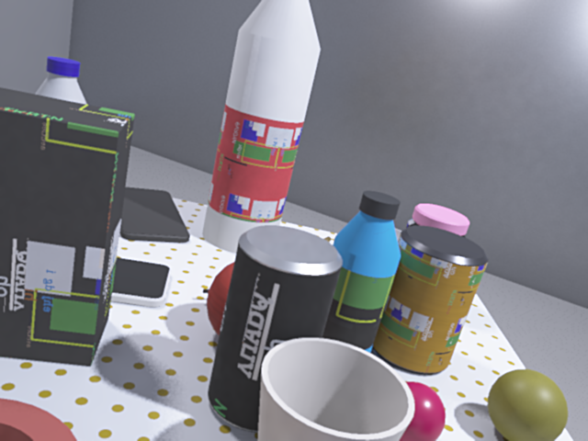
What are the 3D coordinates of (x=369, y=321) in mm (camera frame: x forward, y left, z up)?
(431, -61, -81)

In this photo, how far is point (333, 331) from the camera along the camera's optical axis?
0.434 metres

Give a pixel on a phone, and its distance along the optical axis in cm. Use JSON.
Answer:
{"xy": [152, 217], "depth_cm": 62.7}

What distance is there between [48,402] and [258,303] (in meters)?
0.146

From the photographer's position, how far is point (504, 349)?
533 mm

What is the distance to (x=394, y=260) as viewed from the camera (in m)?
0.419

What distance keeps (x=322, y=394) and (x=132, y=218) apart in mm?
366

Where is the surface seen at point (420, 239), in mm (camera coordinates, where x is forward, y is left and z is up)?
(440, -103, -15)

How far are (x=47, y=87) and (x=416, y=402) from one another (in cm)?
43.9

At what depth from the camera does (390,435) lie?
25.3cm

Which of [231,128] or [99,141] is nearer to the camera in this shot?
[99,141]

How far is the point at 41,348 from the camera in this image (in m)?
0.361

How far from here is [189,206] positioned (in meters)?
0.714

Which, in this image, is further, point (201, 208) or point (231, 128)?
point (201, 208)

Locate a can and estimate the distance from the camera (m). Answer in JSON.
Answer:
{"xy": [268, 311], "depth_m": 0.314}

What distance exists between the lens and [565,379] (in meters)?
2.212

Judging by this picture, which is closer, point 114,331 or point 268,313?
point 268,313

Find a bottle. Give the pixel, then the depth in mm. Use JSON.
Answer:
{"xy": [364, 271], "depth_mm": 413}

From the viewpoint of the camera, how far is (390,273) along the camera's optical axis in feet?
1.384
